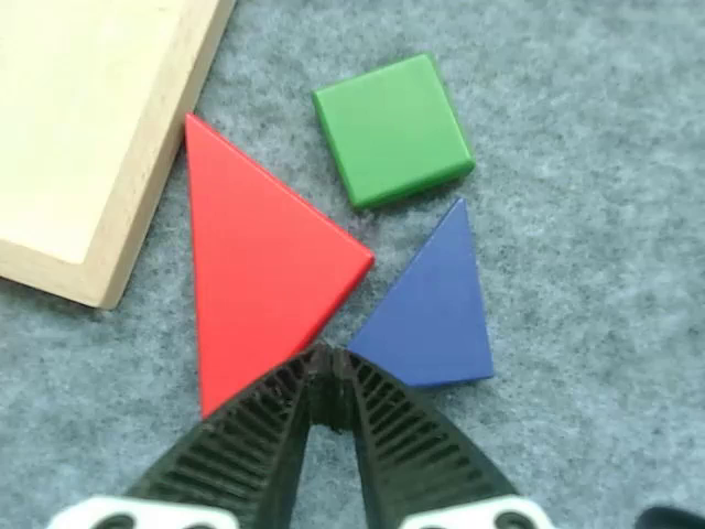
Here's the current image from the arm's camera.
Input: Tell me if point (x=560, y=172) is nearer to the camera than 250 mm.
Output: Yes.
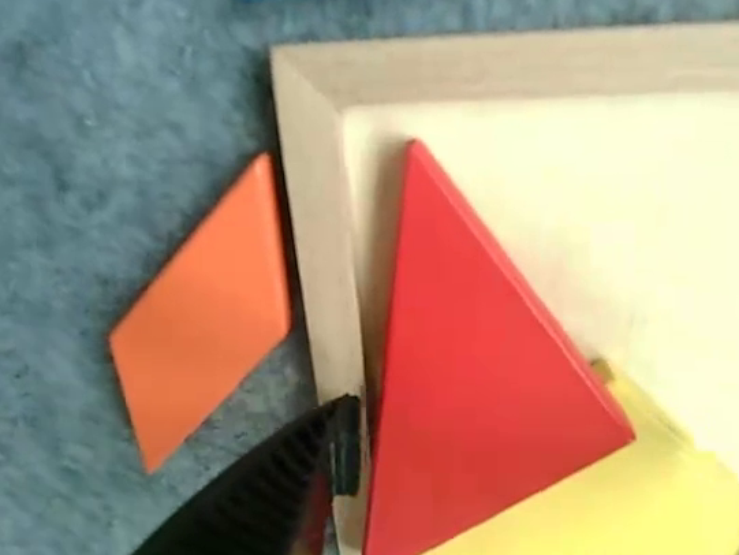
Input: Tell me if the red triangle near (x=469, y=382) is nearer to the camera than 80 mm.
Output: No.
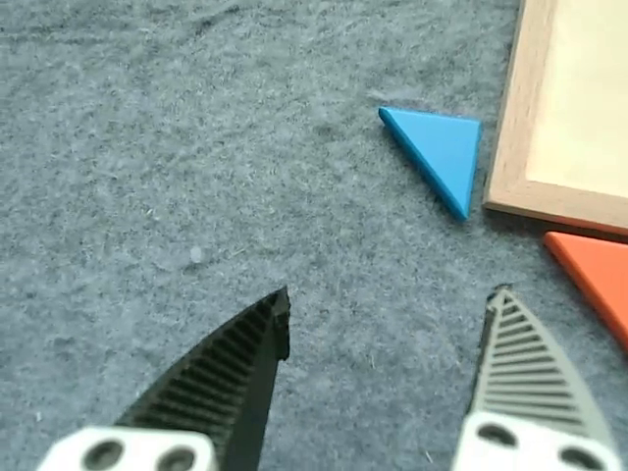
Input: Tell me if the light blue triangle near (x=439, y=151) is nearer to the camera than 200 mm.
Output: Yes.
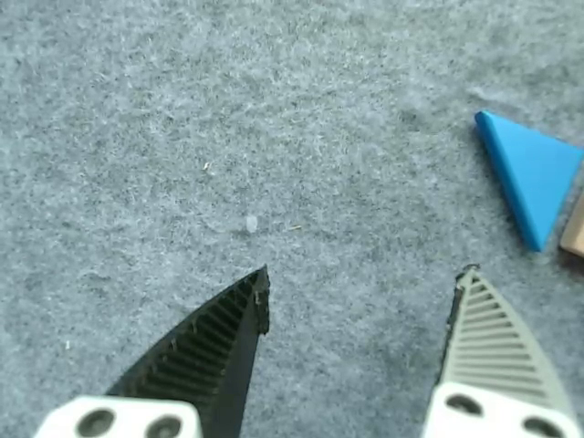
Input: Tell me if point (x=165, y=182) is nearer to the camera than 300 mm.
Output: Yes.
